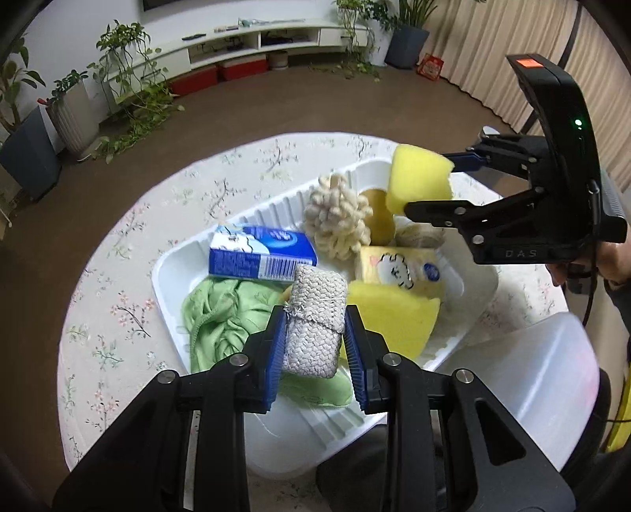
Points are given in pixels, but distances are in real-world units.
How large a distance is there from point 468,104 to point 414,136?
137.2 cm

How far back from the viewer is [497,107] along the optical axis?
165.8 centimetres

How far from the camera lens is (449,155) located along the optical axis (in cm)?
18.1

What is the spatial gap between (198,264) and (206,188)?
0.334ft

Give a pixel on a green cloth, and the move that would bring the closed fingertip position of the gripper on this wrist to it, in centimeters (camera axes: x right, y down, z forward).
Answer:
(221, 315), offset (-5.3, 0.3, 0.1)

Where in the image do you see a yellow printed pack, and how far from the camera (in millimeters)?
(398,268), 189 millimeters

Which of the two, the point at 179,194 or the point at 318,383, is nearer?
the point at 318,383

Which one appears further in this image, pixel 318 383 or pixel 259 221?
pixel 259 221

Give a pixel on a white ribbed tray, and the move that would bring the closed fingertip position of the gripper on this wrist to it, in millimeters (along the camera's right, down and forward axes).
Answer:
(178, 252), offset (-112, -34, 50)

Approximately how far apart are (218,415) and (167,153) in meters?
1.219

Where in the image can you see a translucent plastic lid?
(544,378)

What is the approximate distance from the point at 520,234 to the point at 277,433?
207mm

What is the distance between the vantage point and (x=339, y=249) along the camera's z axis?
0.199 meters

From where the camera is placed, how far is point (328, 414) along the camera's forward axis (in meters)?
0.152

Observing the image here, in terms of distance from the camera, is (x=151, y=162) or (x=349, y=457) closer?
(x=349, y=457)

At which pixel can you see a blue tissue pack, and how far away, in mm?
(262, 252), 157 mm

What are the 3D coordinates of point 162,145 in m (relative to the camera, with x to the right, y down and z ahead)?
(-0.759, -0.536, 0.968)

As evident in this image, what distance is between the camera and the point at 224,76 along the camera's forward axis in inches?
51.60

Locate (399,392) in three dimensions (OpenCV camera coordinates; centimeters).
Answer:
(2.6, 4.2, 6.1)

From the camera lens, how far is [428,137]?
3.887 ft

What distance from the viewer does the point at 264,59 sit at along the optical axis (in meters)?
1.342

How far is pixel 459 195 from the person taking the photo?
0.282 metres

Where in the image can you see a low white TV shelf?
(252, 39)
